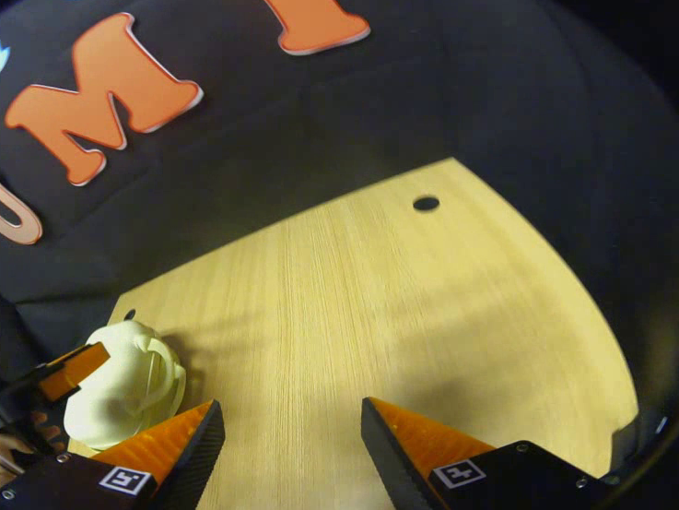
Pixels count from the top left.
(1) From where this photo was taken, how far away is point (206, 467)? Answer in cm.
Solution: Roughly 8.8 cm from the viewpoint.
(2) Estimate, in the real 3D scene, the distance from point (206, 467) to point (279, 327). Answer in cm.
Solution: The distance is about 39.2 cm.
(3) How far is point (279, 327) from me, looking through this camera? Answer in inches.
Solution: Somewhere near 18.7 in.
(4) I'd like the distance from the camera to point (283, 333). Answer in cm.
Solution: It's roughly 46.5 cm from the lens.
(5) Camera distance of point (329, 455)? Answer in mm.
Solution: It's 289 mm away.
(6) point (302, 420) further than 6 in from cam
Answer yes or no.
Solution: Yes.
